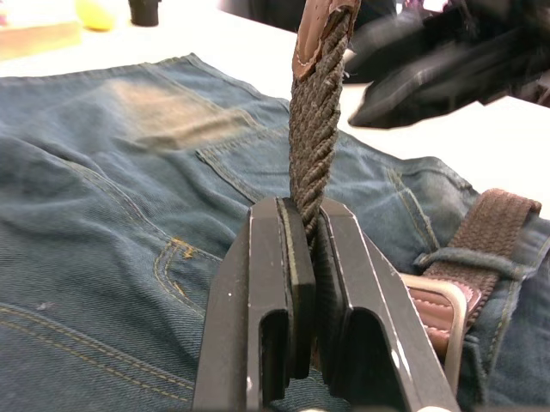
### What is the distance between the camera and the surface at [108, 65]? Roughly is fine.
44 centimetres

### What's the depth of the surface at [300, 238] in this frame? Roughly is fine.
7 centimetres

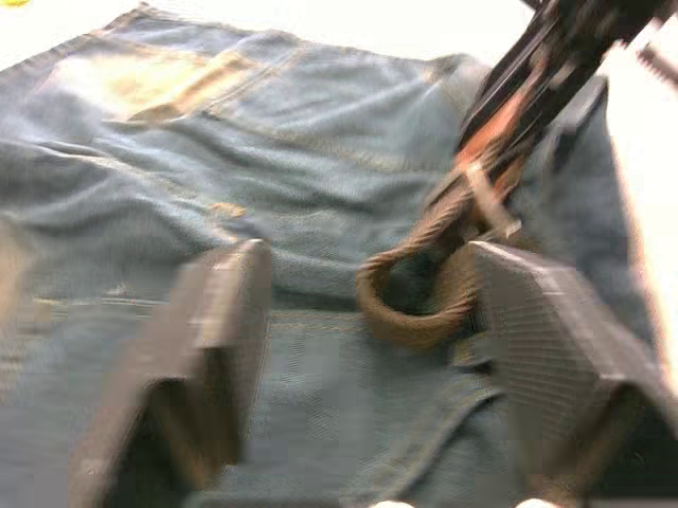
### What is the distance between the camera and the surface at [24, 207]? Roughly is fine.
24 centimetres

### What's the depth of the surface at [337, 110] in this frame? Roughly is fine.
32 centimetres

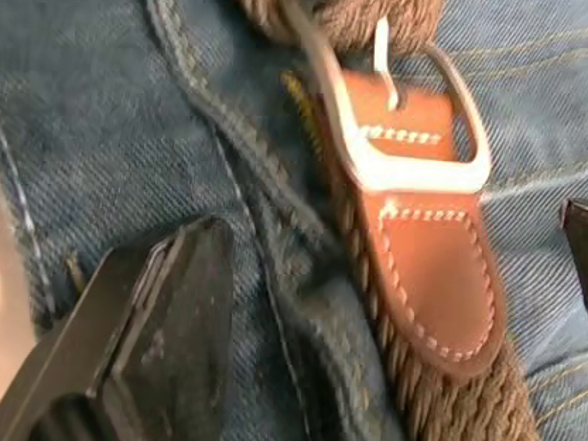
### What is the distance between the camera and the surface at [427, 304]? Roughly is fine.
9 centimetres

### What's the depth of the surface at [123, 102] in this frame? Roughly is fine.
10 centimetres

